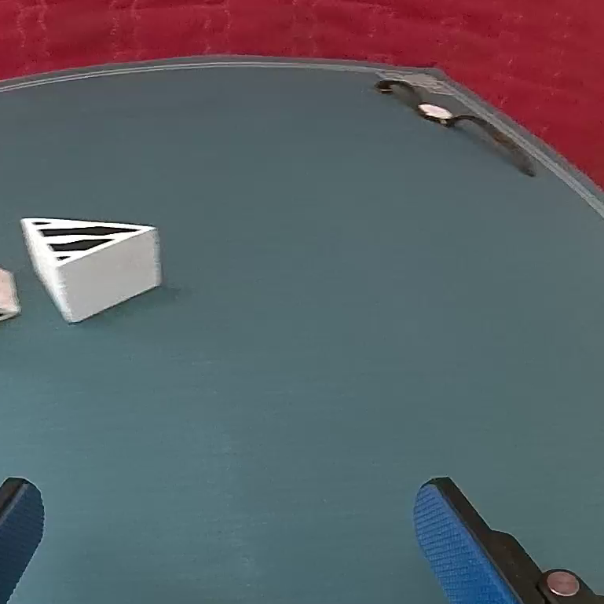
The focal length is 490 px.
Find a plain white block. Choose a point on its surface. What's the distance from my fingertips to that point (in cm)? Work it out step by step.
Where the fingertips would meet: at (232, 471), depth ≈ 13.1 cm
Plain white block: at (92, 265), depth ≈ 17.4 cm
Forward = object depth − fingertip depth = 17.4 − 13.1 = 4.3 cm
Right of the fingertips ≈ -5.2 cm
Down from the fingertips ≈ -6.4 cm
Straight-line distance = √(forward² + right² + down²) = √(4.3² + (-5.2)² + (-6.4)²) = 9.3 cm
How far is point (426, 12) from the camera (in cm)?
45.5
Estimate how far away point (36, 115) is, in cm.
33.8
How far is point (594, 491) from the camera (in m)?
0.14
